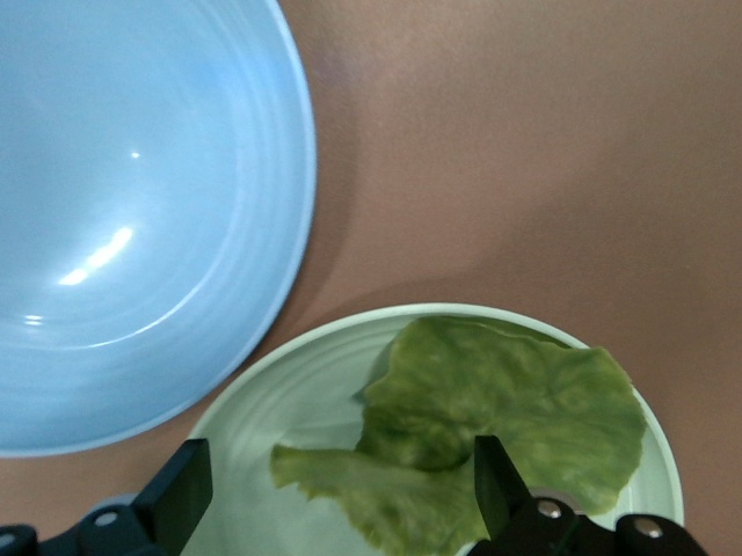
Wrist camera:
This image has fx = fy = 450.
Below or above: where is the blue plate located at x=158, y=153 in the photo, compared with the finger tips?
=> The blue plate located at x=158, y=153 appears above the finger tips in the photo.
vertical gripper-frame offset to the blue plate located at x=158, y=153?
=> Go 4.1 inches up.
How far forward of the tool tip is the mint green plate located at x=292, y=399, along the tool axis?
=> That'd be 0.2 inches.
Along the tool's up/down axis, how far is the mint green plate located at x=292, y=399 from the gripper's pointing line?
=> Go 0.6 inches up.
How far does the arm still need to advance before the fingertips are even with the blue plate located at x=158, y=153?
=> Around 0.3 inches to go.
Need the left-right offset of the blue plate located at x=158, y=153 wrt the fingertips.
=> Looks like 2.6 inches left.
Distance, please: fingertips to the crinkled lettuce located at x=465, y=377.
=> My estimate: 2.0 inches.
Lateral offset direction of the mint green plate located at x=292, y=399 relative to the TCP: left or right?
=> Left!
